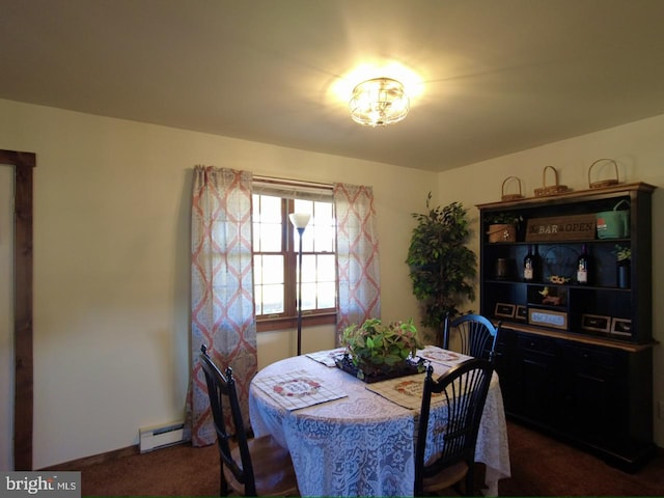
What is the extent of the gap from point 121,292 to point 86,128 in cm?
116

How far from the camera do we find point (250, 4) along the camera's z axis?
4.59 feet

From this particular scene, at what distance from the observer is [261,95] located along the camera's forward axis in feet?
7.23

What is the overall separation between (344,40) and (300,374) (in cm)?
172

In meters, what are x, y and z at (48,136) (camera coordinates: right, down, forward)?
(-1.87, -0.74, 2.35)

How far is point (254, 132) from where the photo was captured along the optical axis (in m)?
2.85

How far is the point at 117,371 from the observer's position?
8.30 ft

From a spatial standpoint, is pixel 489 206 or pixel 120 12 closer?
pixel 120 12

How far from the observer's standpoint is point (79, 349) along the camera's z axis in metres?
2.41

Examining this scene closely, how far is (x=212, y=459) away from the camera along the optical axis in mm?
2510

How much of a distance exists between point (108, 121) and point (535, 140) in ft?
11.1

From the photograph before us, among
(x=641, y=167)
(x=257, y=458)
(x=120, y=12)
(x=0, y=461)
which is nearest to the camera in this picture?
(x=120, y=12)

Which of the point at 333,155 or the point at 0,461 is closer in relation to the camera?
the point at 0,461

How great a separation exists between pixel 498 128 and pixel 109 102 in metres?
2.76

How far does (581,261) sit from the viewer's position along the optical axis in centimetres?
279

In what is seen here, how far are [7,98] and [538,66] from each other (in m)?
3.12

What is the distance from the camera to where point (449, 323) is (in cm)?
288

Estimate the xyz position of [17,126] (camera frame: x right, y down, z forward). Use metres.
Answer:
(-2.01, -0.78, 2.27)

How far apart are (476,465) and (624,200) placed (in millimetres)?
2189

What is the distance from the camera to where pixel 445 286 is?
375 centimetres

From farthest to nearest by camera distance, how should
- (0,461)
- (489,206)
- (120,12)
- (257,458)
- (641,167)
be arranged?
(489,206) > (641,167) > (0,461) > (257,458) > (120,12)

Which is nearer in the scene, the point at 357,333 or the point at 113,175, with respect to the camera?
the point at 357,333

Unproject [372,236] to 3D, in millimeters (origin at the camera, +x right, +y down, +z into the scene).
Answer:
(415, -131, 3607)
